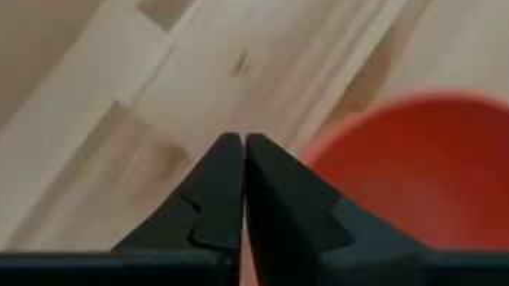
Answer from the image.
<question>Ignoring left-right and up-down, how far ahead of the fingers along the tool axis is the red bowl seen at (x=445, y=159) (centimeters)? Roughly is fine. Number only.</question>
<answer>12</answer>
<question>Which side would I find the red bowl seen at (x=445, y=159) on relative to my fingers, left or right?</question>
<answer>right</answer>
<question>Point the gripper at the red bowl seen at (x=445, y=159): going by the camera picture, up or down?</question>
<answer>down</answer>
